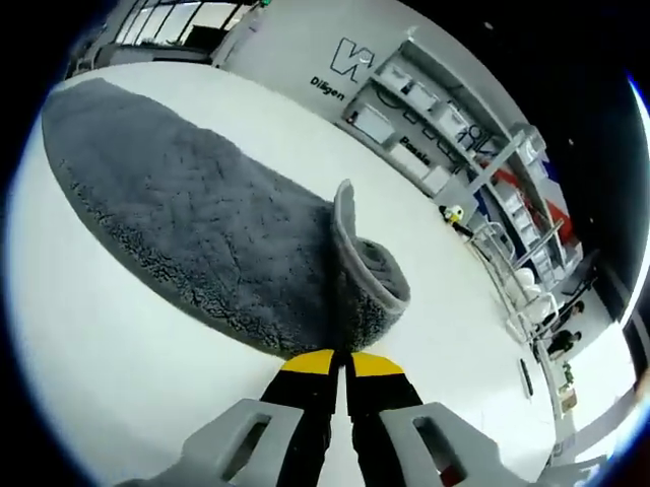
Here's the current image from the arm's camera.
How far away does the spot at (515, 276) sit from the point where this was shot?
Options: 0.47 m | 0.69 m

0.47 m

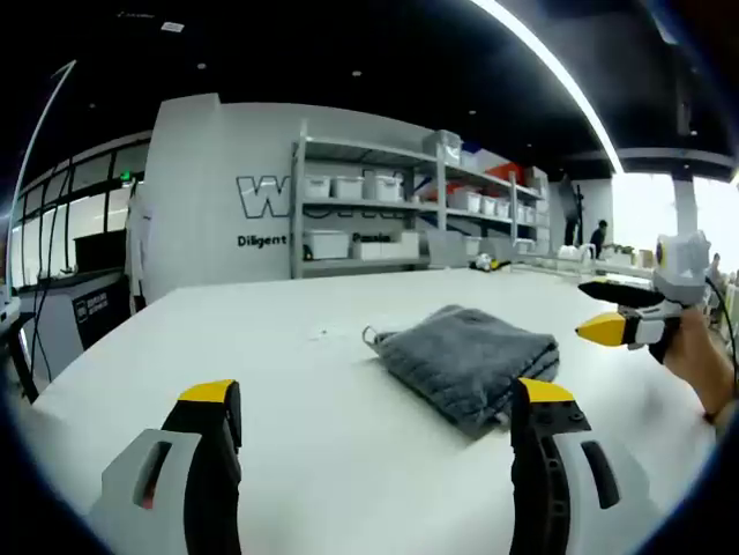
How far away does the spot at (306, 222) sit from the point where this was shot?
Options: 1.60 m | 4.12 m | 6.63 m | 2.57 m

2.57 m

